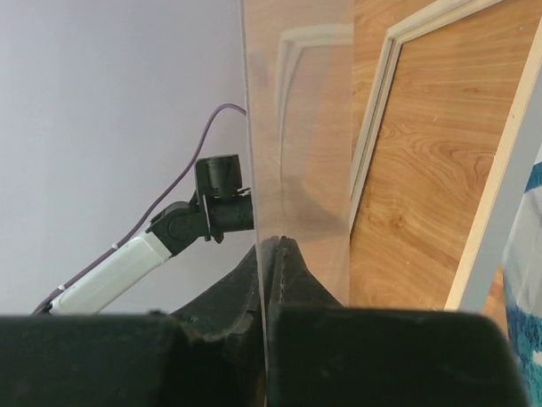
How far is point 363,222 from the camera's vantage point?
57.2cm

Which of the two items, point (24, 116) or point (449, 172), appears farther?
point (24, 116)

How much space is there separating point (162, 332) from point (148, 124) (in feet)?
2.789

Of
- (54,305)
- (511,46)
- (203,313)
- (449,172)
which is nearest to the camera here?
(203,313)

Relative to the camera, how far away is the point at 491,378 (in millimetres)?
29

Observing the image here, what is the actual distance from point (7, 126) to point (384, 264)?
758 millimetres

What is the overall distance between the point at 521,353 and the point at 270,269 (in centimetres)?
28.9

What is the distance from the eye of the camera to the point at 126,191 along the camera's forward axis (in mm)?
849

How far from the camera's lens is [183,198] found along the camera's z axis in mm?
878

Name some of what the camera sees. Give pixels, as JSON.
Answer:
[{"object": "thin clear pane", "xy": [296, 122]}]

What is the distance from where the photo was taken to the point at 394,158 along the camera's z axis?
516mm

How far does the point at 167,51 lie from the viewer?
2.618 feet

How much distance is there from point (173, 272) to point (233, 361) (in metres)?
0.911

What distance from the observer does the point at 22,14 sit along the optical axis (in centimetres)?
72.8

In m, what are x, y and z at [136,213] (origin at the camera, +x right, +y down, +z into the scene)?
(-0.299, 0.022, 0.865)

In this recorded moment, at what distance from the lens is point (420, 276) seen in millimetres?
430

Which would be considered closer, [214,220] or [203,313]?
[203,313]

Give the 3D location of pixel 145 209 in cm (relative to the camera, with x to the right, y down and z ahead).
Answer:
(-28.0, 1.4, 86.7)
